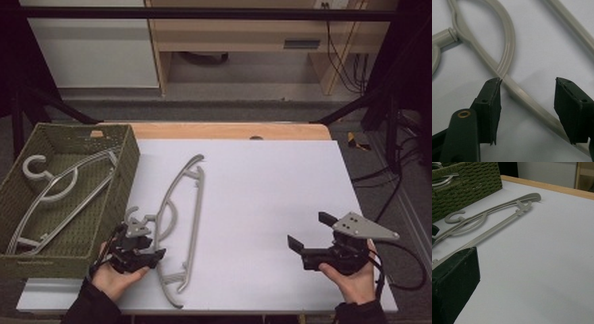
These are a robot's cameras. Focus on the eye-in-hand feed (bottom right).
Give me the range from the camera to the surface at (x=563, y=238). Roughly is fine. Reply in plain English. The camera is 12 in from the surface at (x=563, y=238).
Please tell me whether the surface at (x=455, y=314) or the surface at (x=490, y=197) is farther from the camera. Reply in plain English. The surface at (x=490, y=197) sits farther back.
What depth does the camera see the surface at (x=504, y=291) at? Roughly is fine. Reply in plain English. The camera is 10 in from the surface at (x=504, y=291).
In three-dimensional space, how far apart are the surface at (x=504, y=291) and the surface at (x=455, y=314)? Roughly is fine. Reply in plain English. That's roughly 7 in.
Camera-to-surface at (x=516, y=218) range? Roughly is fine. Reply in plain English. That's 16 in.
